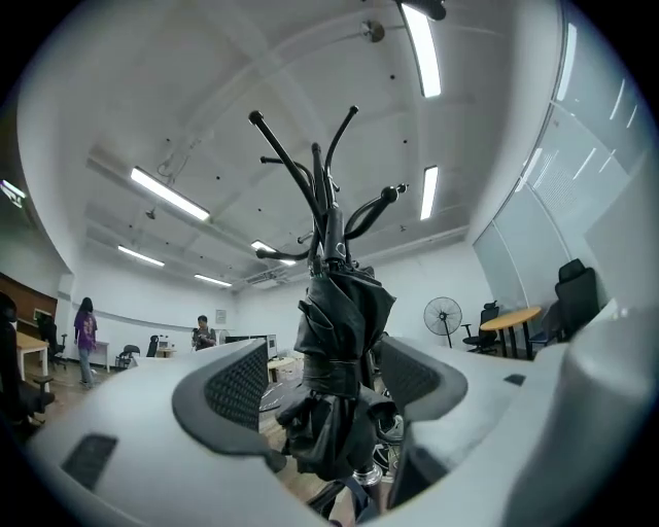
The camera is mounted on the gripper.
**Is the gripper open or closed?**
The gripper is open.

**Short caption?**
Gripper facing a black coat rack in an office

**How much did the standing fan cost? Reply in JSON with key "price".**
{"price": "can't tell from the photo"}

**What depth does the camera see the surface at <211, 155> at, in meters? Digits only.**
1.88

